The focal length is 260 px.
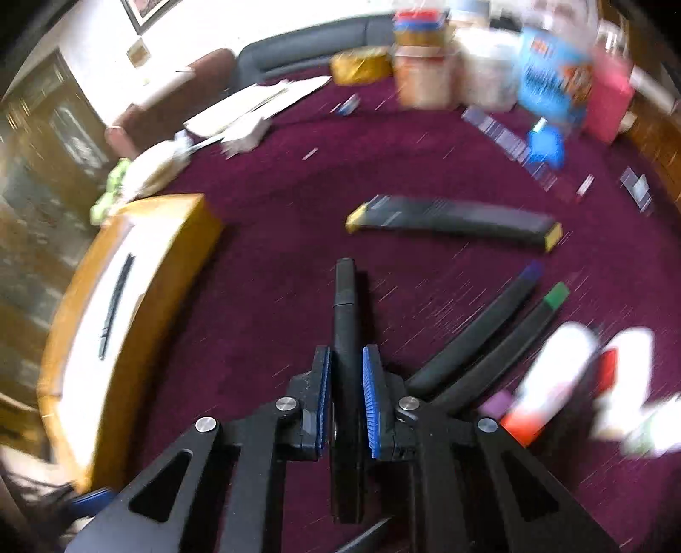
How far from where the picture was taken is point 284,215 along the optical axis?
21.6cm

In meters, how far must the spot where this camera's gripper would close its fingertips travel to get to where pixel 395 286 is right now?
0.06

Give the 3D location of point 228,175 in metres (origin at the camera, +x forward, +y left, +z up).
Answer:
(0.280, 0.140, 0.138)

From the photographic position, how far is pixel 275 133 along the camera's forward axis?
307mm

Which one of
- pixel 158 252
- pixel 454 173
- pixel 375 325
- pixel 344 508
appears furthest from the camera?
pixel 158 252

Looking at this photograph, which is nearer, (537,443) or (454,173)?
(537,443)

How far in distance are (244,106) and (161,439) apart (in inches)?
21.49

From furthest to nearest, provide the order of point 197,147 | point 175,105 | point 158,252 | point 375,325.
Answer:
1. point 175,105
2. point 197,147
3. point 158,252
4. point 375,325

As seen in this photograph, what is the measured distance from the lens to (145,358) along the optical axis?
16.5 centimetres

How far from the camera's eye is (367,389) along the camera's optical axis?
0.09 m

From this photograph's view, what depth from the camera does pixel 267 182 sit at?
248mm

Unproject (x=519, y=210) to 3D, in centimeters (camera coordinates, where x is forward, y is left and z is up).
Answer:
(16.5, -14.0, 6.1)

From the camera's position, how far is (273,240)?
0.20 m

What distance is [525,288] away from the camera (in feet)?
0.42

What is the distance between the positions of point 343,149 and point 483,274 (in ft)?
0.62

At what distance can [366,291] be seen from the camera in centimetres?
16.5

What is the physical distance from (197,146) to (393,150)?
13.74 inches

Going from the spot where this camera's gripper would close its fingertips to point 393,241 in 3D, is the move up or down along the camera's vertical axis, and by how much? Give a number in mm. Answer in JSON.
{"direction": "up", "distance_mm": 69}

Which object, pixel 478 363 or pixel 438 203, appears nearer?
pixel 478 363

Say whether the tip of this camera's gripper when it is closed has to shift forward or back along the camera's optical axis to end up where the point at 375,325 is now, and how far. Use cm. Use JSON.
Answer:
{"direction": "forward", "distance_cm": 2.4}

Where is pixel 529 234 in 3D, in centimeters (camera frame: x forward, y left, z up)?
(13.9, -12.4, 3.6)

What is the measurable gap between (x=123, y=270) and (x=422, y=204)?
0.34 meters

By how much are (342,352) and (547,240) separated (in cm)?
15.2

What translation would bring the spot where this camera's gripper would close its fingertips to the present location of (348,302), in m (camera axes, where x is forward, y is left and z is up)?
(0.013, -0.002, 0.029)

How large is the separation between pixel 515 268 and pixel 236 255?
213 mm

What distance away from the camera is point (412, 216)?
168 mm
